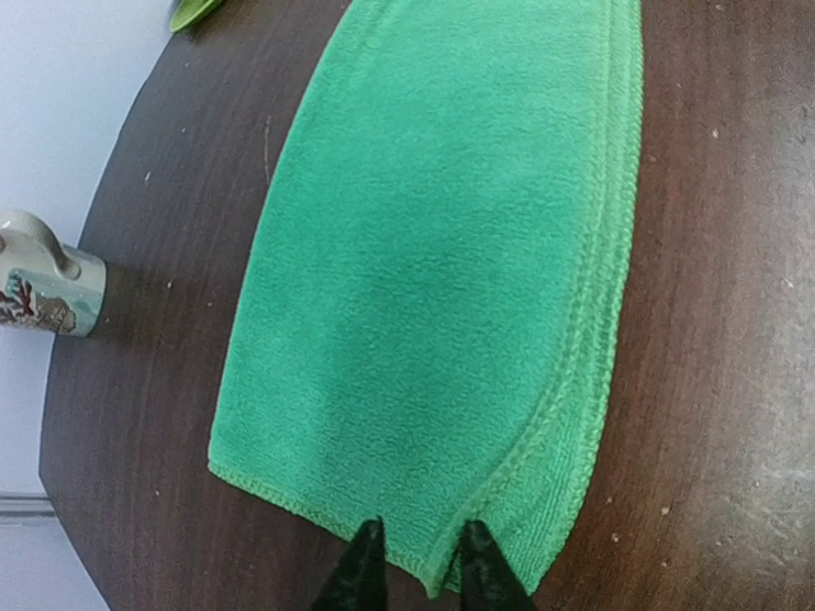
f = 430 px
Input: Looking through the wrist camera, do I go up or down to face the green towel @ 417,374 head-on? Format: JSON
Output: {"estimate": "up"}
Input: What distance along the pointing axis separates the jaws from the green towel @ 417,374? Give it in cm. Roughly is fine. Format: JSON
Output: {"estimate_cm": 6}
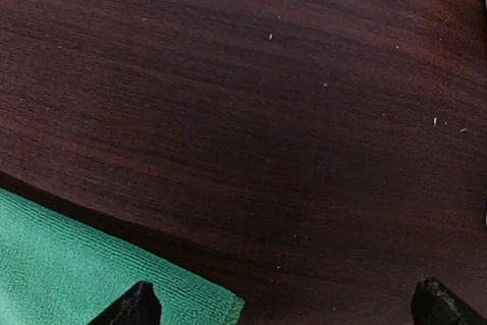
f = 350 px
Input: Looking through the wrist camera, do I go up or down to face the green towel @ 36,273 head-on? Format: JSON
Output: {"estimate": "down"}
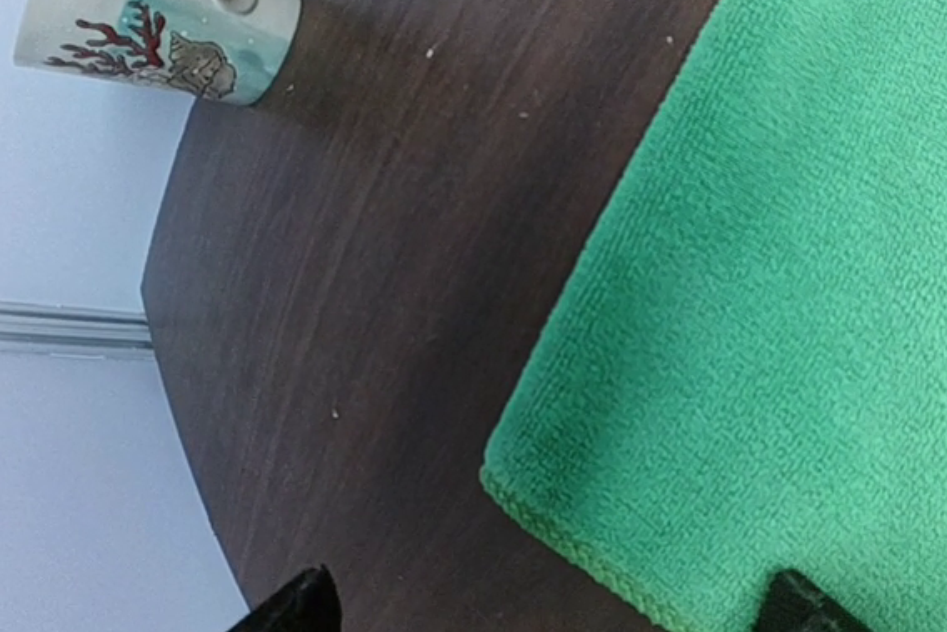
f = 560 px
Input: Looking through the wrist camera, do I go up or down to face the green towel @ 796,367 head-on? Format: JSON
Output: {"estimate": "up"}
